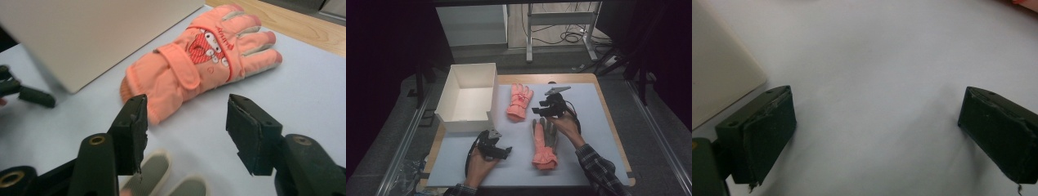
What's the depth to the point at <253, 179>? In inches, please. Number only. 6.4
Distance from camera: which is greater, the point at <241, 181> or the strap @ <183, 68>? strap @ <183, 68>
What depth would a depth sensor at the camera report for the point at <258, 136>? In inches, please. Number only. 2.9
What's the length of the vector from the strap @ <183, 68> to the point at <270, 85>? In inches, please. Number only. 4.5
How far is the point at <241, 181> from the point at <287, 149>? In inches, please. Number only. 4.6
Looking at this photo, what's the depth of the point at <270, 85>? In inches, please. Number only. 8.6
